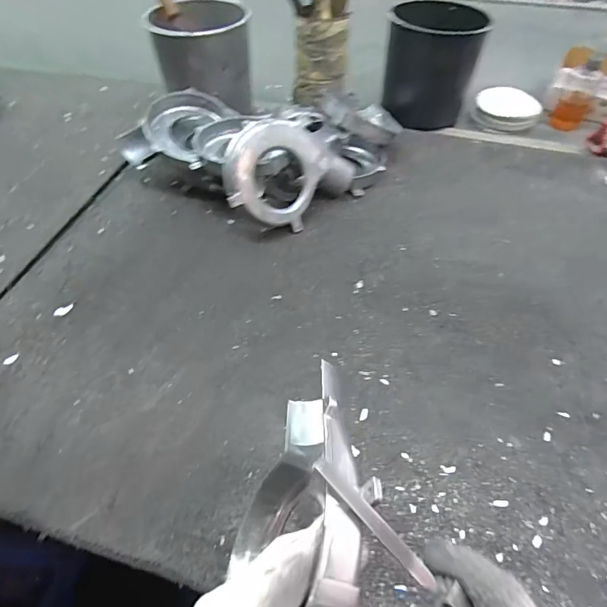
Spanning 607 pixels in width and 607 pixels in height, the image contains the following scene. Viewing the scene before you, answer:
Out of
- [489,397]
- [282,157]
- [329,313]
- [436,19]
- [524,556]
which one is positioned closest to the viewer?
[524,556]

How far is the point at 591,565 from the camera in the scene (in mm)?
368

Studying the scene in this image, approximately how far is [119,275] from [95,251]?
74mm

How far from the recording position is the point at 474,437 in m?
0.439

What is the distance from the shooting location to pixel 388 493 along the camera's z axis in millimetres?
402

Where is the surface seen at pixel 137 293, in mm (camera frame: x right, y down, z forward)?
(-219, -13, 557)

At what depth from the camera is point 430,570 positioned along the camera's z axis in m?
0.242

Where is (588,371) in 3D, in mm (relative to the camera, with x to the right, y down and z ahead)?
(332, 79, 494)

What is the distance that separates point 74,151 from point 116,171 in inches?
4.47

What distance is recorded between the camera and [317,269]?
589 millimetres

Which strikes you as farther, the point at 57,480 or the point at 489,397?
the point at 489,397

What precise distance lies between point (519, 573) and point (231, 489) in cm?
26.3

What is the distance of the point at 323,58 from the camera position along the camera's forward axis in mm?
724

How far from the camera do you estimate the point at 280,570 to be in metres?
0.225

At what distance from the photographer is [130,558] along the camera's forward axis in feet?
1.196

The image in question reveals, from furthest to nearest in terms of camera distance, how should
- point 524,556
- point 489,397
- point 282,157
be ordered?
1. point 282,157
2. point 489,397
3. point 524,556

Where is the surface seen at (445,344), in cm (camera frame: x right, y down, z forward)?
(17.1, 4.9, 51.1)

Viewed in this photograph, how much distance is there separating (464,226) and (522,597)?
0.517 meters

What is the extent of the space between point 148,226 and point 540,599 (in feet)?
2.111

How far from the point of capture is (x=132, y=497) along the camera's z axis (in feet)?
1.305

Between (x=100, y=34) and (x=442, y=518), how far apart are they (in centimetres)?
157.8

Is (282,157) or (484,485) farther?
(282,157)

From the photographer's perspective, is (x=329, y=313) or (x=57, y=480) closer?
(x=57, y=480)
